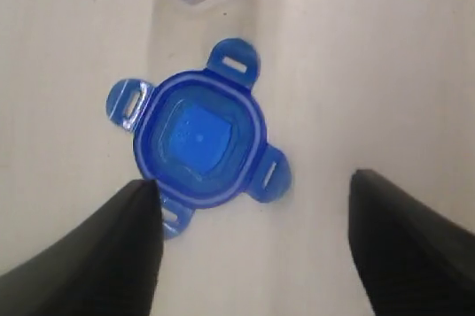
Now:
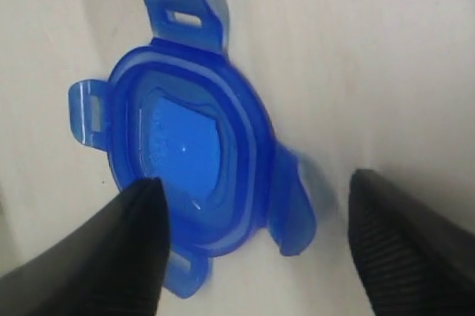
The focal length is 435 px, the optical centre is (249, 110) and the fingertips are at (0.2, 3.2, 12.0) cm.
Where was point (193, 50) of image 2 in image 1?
[232, 82]
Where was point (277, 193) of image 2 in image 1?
[262, 171]
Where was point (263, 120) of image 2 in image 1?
[264, 130]
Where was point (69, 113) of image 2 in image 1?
[107, 98]
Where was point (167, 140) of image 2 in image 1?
[188, 131]
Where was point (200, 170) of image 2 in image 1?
[208, 154]
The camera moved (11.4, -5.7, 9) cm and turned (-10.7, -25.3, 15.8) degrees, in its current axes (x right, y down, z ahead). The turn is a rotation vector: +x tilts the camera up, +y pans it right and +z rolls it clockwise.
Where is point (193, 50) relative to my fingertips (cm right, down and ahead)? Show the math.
Match in image 1: (232, 82)
Lens distortion: small
With the camera's turn undone = (232, 82) rotated by (10.7, 25.3, -15.8) degrees = (414, -30)
Parallax in x = 414 - 193 = 221 px
Pixels from centre = 414 - 249 = 165 px
Depth = (focal length * move right - pixels from centre * move ahead) / parallax = (435 * 11.4 - 165 * 9) / 221 = (4959 - 1485) / 221 = 3474 / 221 = 15.7 cm
Right of the camera = (x - centre x) * depth / focal length = (193 - 249) * 15.7 / 435 = -2.0 cm
Down from the camera = (y - centre y) * depth / focal length = (50 - 110) * 15.7 / 435 = -2.2 cm
From the fingertips = (right, down, depth) - fingertips = (-2.0, -2.2, 15.7) - (0.2, 3.2, 12.0) = (-2.2, -5.4, 3.7) cm
Between the fingers? no
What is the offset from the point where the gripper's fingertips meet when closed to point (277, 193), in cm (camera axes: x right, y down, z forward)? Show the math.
Match in image 1: (262, 171)
Lens distortion: small
With the camera's turn undone = (262, 171) rotated by (10.7, 25.3, -15.8) degrees = (475, 56)
Parallax in x = 475 - 277 = 198 px
Pixels from centre = 475 - 249 = 226 px
Depth = (focal length * move right - pixels from centre * move ahead) / parallax = (435 * 11.4 - 226 * 9) / 198 = (4959 - 2034) / 198 = 2925 / 198 = 14.8 cm
Right of the camera = (x - centre x) * depth / focal length = (277 - 249) * 14.8 / 435 = 1.0 cm
Down from the camera = (y - centre y) * depth / focal length = (193 - 110) * 14.8 / 435 = 2.8 cm
From the fingertips = (right, down, depth) - fingertips = (1.0, 2.8, 14.8) - (0.2, 3.2, 12.0) = (0.8, -0.4, 2.8) cm
Between the fingers? no
